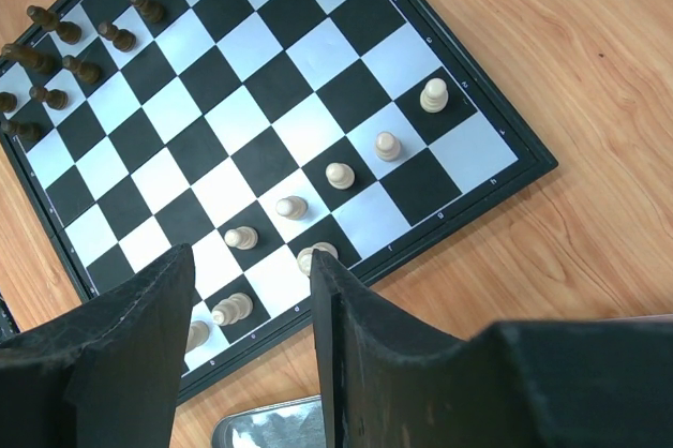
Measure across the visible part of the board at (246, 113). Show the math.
True size ≈ 31.3 cm
Edge pixels: (51, 237), (424, 2)
Apparent size = √((424 - 51)² + (237 - 2)²) = 441 px
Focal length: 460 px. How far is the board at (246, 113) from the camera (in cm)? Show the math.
Distance = focal length · true size / apparent size = 460 · 31.3 / 441 = 32.6 cm
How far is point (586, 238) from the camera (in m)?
0.268
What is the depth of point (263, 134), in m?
0.309
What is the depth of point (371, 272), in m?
0.283
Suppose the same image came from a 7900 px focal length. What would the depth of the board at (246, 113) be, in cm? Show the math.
Distance = focal length · true size / apparent size = 7900 · 31.3 / 441 = 560.7 cm
